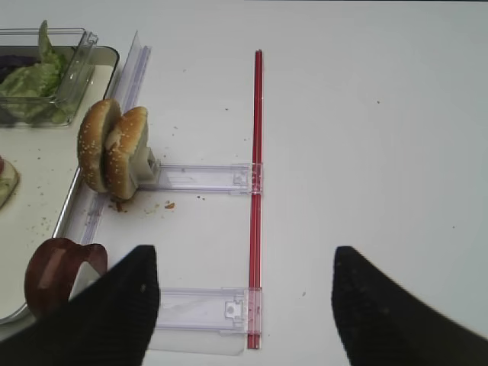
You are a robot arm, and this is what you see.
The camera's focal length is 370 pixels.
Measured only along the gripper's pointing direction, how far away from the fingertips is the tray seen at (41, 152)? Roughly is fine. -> Approx. 12 inches.
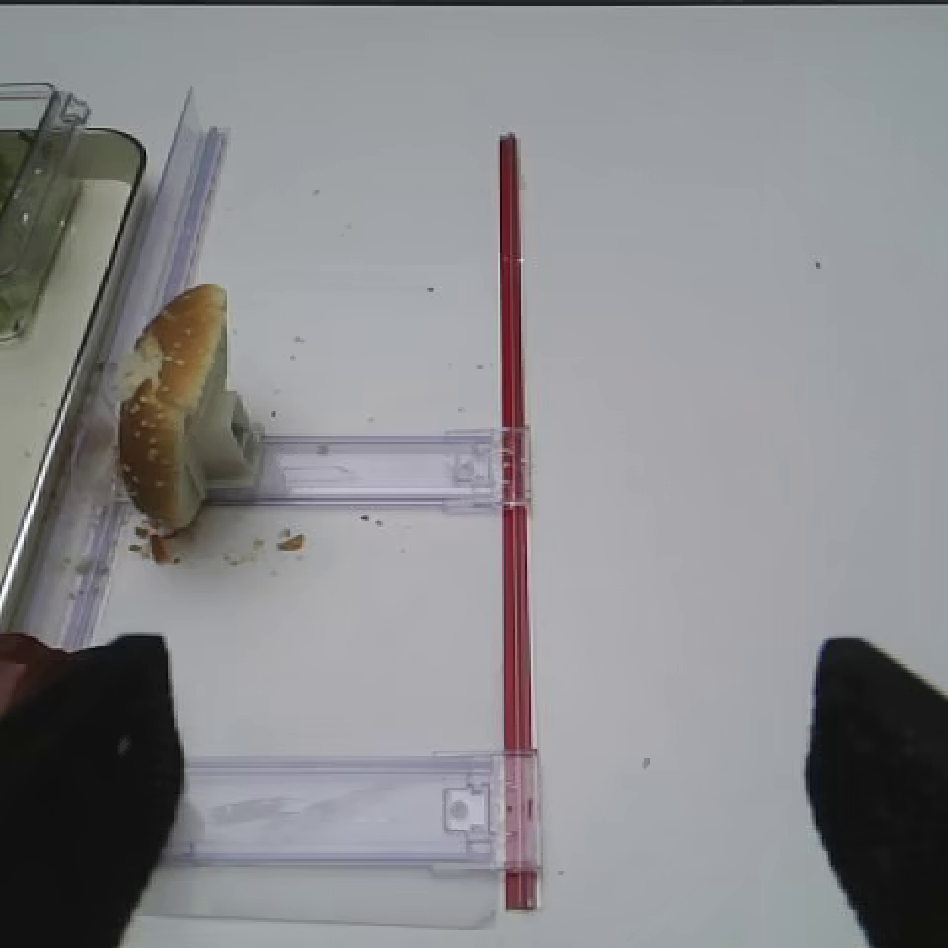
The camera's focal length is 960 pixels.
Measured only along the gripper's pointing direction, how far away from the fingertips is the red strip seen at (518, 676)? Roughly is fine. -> Approx. 8 inches.
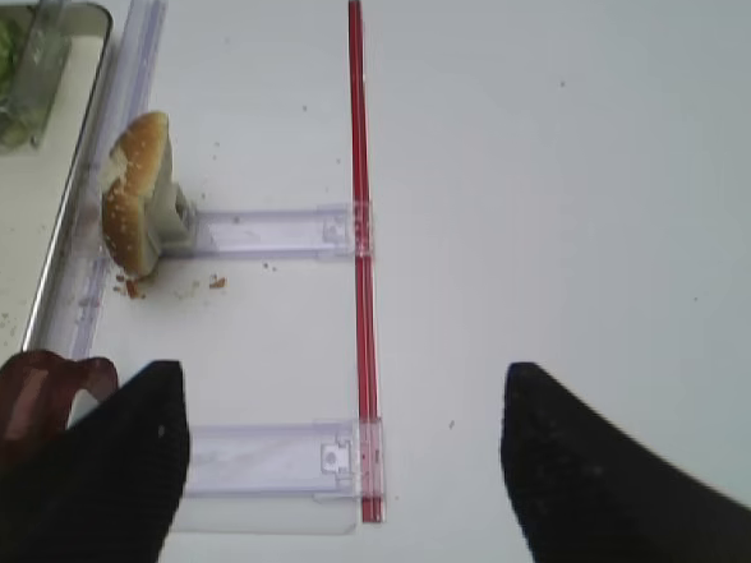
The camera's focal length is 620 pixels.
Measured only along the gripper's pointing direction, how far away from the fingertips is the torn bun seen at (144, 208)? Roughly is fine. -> Approx. 8 inches.
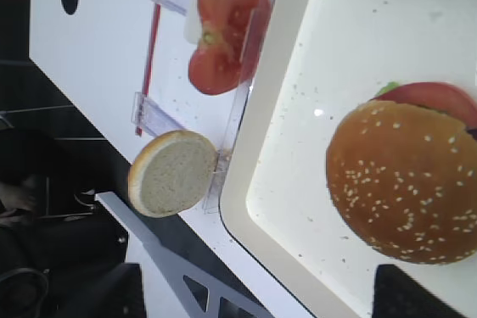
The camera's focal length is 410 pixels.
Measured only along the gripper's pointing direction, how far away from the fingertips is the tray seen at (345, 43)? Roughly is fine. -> Approx. 8 inches.
